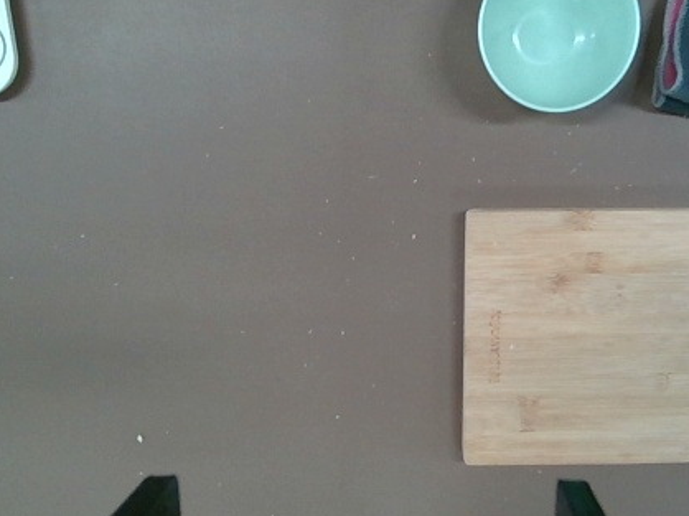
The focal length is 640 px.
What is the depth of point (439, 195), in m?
0.55
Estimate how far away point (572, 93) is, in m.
0.50
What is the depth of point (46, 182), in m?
0.55
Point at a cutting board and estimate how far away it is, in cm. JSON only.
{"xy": [600, 325], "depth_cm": 56.4}
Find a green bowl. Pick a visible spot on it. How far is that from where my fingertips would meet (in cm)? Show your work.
Where the fingertips would meet: pixel (374, 495), depth ~ 16.4 cm
Green bowl: pixel (561, 9), depth ~ 50.0 cm
Ahead = object depth - fingertip depth = 50.0 - 16.4 = 33.6 cm
Right of the fingertips ~ 12.5 cm
Down from the fingertips ~ -26.0 cm
Straight-line distance = sqrt(ahead**2 + right**2 + down**2) = sqrt(33.6**2 + 12.5**2 + (-26.0)**2) = 44.3 cm
